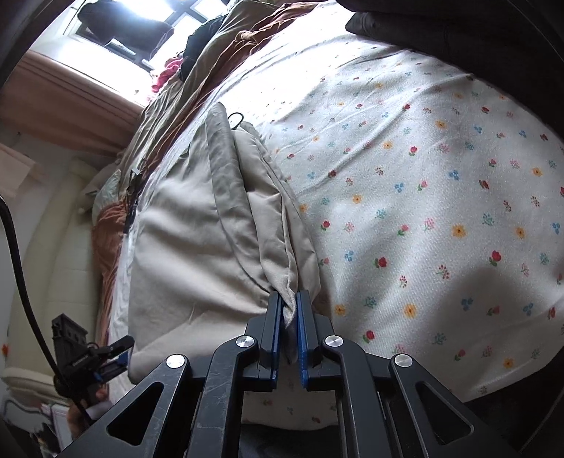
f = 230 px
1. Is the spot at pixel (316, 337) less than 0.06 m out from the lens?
no
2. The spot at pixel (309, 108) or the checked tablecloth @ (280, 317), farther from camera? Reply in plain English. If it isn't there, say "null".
null
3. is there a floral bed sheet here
yes
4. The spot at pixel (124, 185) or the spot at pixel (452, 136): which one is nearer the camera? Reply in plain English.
The spot at pixel (452, 136) is nearer the lens.
